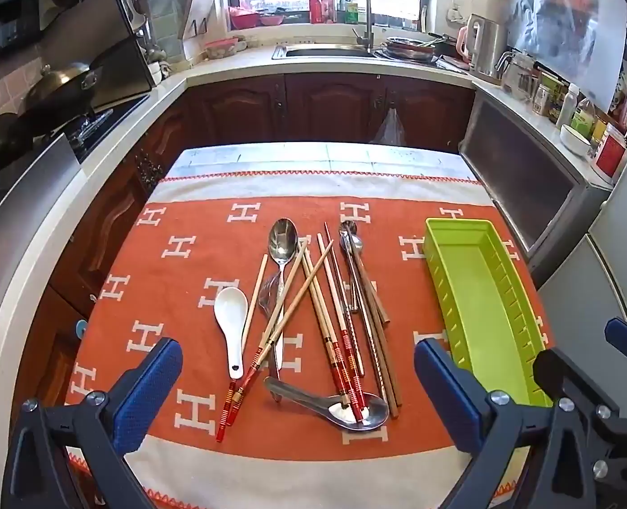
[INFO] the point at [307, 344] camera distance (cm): 29.4
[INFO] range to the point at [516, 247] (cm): 39.1
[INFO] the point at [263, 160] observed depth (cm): 53.6
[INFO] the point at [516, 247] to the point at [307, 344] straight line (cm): 39.1
